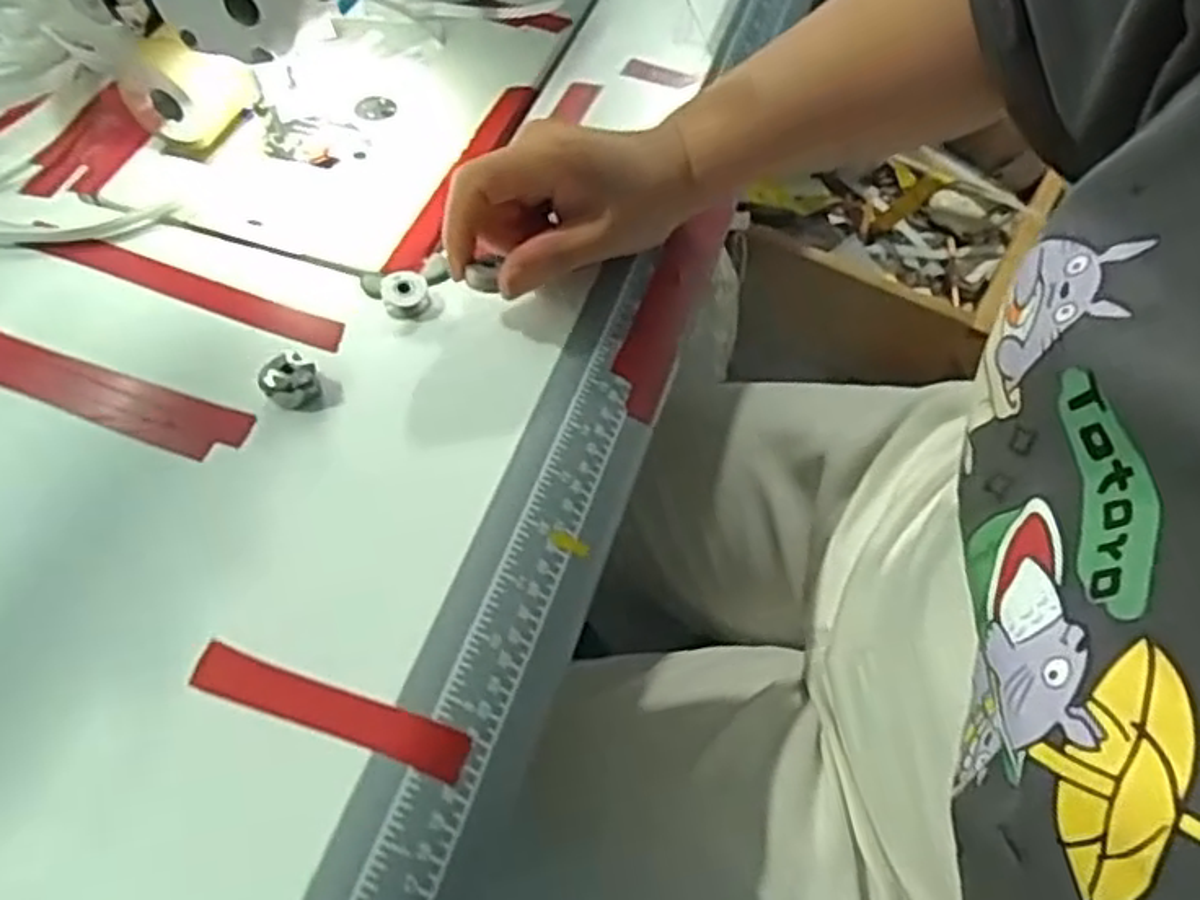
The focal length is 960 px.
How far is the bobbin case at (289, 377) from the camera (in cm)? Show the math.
Edges: (257, 380), (320, 380)
True size ≈ 2.7 cm
Size in pixels = 320 - 257 = 63 px
Distance from the camera = focal length × true size / size in pixels = 960 × 2.7 / 63 = 41.1 cm
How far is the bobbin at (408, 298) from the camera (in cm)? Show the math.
Edges: (380, 296), (431, 296)
True size ≈ 2.3 cm
Size in pixels = 431 - 380 = 51 px
Distance from the camera = focal length × true size / size in pixels = 960 × 2.3 / 51 = 43.3 cm
